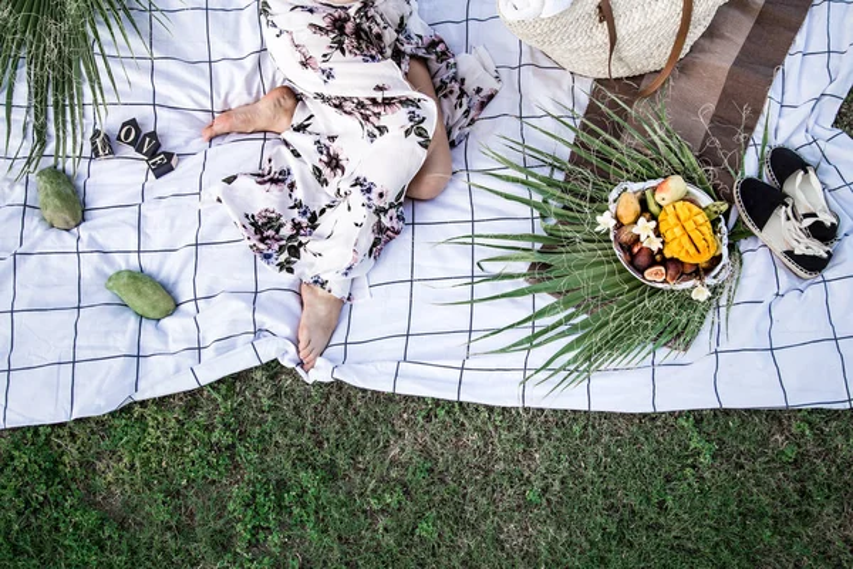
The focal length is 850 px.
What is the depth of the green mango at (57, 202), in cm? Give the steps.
Edges: (47, 167), (69, 230)
True size ≈ 21.7 cm
Size in the image = √((69 − 47)² + (230 − 167)²) = 67 px
Depth = focal length × true size / size in the image = 850 × 21.7 / 67 = 275.3 cm
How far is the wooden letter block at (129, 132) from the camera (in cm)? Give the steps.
Edges: (135, 118), (123, 144)
True size ≈ 9.6 cm
Size in the image = √((135 − 123)² + (144 − 118)²) = 29 px
Depth = focal length × true size / size in the image = 850 × 9.6 / 29 = 281.4 cm
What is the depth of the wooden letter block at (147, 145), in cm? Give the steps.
Edges: (155, 131), (141, 155)
True size ≈ 9.1 cm
Size in the image = √((155 − 141)² + (155 − 131)²) = 28 px
Depth = focal length × true size / size in the image = 850 × 9.1 / 28 = 276.2 cm
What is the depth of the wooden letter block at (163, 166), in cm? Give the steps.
Edges: (149, 170), (176, 154)
True size ≈ 10.3 cm
Size in the image = √((176 − 149)² + (170 − 154)²) = 31 px
Depth = focal length × true size / size in the image = 850 × 10.3 / 31 = 282.4 cm
